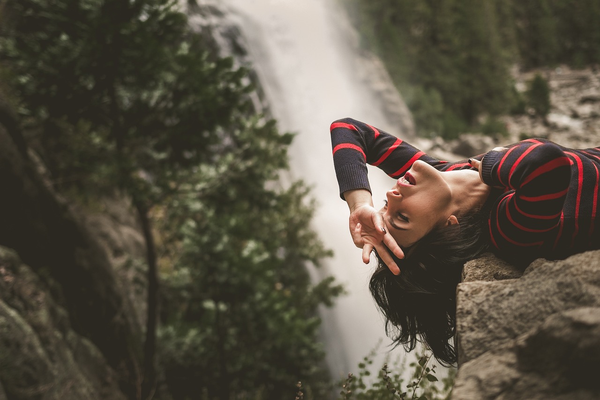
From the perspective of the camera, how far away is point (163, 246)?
991 cm

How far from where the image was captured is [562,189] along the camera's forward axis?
1.44m

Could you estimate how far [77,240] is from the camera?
5.60 metres

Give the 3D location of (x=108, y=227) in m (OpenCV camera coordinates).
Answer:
(-4.36, 0.62, 8.62)

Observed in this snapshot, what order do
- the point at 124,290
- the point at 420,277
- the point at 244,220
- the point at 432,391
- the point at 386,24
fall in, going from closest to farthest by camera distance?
the point at 420,277
the point at 432,391
the point at 124,290
the point at 244,220
the point at 386,24

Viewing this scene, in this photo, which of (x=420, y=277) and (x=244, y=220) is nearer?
(x=420, y=277)

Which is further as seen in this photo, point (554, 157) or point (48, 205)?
point (48, 205)

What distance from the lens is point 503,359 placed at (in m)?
1.31

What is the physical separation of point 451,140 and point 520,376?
3273 cm

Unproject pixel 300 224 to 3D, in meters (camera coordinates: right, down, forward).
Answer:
(0.01, 0.77, 11.68)

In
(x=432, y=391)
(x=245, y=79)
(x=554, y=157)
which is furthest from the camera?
(x=245, y=79)

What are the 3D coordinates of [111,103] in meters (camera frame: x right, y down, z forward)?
(-2.47, -1.27, 4.97)

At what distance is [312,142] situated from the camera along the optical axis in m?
21.6

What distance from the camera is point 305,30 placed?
26672mm

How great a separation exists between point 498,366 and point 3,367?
3.69 m

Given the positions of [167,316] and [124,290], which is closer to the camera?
[124,290]

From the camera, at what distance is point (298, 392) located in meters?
2.17

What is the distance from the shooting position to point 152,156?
5.78m

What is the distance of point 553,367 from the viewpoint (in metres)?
1.16

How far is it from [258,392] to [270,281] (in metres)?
2.21

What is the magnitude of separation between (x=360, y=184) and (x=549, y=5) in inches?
2104

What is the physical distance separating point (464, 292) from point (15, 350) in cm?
363

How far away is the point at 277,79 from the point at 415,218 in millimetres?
20637
